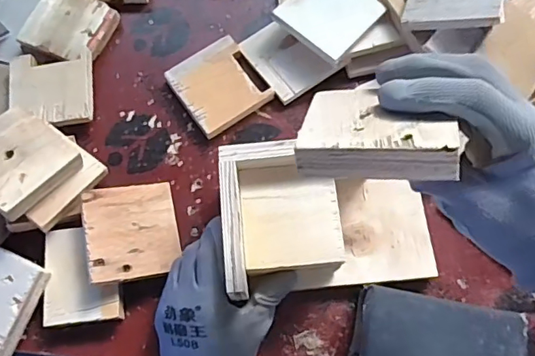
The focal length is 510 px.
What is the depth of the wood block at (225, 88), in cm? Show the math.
Endpoints: (195, 53), (242, 120)
Real size ≈ 9.0 cm
Size in pixels = √((242 - 195)² + (120 - 53)²) = 82 px
Depth = focal length · real size / size in pixels = 510 · 9.0 / 82 = 56.0 cm
